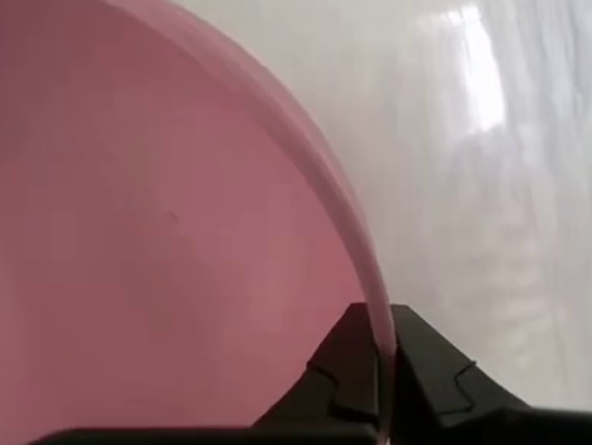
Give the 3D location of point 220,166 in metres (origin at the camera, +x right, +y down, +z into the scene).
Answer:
(-0.019, -0.014, 0.128)

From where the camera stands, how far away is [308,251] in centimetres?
12.5

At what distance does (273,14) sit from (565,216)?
194 mm

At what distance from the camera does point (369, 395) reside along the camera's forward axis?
6.5 centimetres

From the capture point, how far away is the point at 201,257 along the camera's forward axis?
0.140 m

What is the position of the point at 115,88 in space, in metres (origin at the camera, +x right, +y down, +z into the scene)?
(-0.045, -0.034, 0.126)

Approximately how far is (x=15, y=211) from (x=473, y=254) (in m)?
0.220

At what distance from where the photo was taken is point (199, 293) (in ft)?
0.470

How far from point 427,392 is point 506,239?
8.81 inches

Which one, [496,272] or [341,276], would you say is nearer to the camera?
[341,276]

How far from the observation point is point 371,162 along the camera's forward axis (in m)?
0.272

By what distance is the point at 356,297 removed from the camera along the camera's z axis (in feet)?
0.392

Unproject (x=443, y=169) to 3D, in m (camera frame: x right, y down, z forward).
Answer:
(0.081, -0.029, 0.265)

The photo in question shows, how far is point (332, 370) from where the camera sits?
0.234 ft

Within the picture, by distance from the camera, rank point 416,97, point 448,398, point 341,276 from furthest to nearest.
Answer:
point 416,97, point 341,276, point 448,398

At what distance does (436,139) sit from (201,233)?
0.170 m

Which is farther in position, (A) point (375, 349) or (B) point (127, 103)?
(B) point (127, 103)

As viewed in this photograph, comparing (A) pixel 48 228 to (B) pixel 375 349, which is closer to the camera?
(B) pixel 375 349

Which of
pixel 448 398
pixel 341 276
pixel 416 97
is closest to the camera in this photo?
pixel 448 398

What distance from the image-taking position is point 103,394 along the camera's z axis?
0.492ft

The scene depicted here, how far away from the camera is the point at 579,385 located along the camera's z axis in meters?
0.266

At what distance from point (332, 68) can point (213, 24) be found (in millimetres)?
72

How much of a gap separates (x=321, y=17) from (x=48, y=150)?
0.587ft
